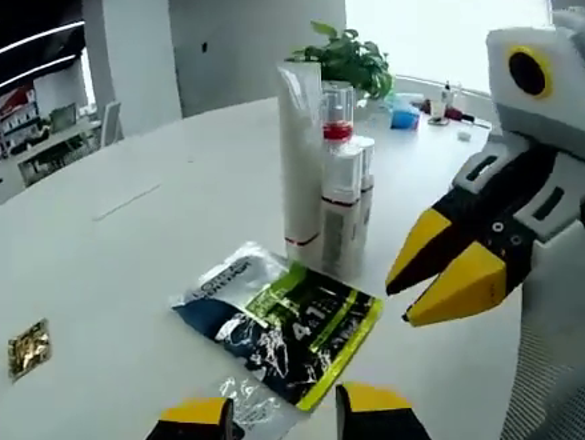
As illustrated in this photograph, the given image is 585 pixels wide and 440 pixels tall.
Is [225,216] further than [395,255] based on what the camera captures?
Yes

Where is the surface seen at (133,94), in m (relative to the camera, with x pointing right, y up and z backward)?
(-1.502, 1.294, -2.253)

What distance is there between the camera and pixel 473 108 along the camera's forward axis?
5.923ft

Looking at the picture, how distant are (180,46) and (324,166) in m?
3.917

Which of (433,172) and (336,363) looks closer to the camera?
(336,363)

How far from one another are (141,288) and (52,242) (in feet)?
0.833

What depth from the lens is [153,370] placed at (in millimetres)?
178

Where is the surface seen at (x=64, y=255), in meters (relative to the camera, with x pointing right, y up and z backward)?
(-0.325, -0.039, -0.305)

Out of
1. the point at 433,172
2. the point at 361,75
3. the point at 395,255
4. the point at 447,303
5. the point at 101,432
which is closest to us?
the point at 447,303

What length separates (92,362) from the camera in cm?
17.5

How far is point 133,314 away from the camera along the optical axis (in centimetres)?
22.6

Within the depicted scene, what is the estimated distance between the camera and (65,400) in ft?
0.452

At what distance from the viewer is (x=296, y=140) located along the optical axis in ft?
0.686

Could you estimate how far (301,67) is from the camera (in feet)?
0.632

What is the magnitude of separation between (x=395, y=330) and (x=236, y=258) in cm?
17.5

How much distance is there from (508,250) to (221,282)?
234 millimetres

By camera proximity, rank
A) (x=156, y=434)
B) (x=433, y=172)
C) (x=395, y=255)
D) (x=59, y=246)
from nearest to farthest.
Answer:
(x=156, y=434) → (x=395, y=255) → (x=59, y=246) → (x=433, y=172)

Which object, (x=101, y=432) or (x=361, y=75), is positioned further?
(x=361, y=75)

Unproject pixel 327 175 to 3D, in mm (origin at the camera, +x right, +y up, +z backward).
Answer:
(28, 36, -222)

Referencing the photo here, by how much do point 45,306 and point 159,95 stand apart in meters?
2.860

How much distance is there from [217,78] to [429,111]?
2.662m

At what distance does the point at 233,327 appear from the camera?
21.2cm

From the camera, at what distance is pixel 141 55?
2150 mm
